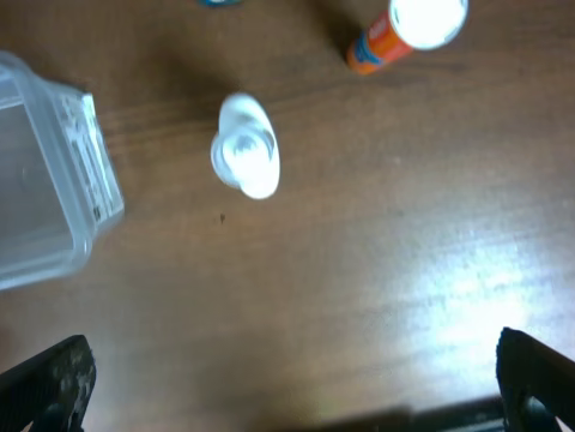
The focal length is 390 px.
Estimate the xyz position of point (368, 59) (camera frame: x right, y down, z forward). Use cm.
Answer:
(5.4, -10.4, 25.9)

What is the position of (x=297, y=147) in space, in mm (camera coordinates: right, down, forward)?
(8, -57, 323)

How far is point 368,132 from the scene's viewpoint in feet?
1.057

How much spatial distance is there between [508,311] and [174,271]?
0.310 metres

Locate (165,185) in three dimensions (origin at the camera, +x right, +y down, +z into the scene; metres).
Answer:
(-0.103, -0.026, 0.327)

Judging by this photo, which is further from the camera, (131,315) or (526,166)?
(131,315)

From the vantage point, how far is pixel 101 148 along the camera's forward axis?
29.8 centimetres

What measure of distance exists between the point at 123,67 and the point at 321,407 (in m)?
0.355

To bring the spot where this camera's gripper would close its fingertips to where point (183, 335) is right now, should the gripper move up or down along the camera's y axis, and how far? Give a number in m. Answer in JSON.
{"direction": "down", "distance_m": 0.077}

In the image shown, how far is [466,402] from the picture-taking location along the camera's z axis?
387mm

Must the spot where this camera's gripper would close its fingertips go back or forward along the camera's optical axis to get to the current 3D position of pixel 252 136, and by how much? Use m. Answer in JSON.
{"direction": "forward", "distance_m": 0.088}

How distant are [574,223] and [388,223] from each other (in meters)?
0.166

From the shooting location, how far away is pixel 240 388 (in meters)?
0.375

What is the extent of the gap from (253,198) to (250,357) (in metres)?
0.153

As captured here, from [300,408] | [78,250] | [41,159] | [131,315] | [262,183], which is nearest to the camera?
[262,183]

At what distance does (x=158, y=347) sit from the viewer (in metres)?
0.363

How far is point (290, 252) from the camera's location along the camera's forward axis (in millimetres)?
345

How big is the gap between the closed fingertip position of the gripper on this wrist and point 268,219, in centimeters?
24.5

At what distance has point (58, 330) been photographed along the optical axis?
1.169ft

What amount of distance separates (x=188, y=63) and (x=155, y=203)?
11.8 cm

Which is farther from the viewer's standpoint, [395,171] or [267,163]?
[395,171]

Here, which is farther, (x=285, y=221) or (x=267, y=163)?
(x=285, y=221)

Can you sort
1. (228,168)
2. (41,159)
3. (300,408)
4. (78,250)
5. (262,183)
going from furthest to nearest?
1. (300,408)
2. (41,159)
3. (78,250)
4. (262,183)
5. (228,168)

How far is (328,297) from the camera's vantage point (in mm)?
356

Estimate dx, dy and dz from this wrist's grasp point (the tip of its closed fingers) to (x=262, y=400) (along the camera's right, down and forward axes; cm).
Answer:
(-2.2, 14.5, 28.4)

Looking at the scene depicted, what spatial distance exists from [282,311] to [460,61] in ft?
0.849

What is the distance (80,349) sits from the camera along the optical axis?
0.087 m
